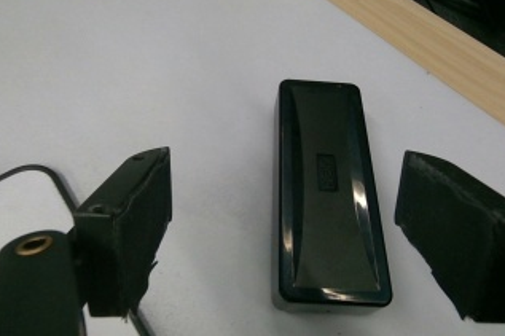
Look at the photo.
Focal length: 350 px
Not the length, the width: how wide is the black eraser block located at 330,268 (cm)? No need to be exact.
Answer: 5 cm.
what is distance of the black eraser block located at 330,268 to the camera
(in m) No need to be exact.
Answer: 0.15 m.
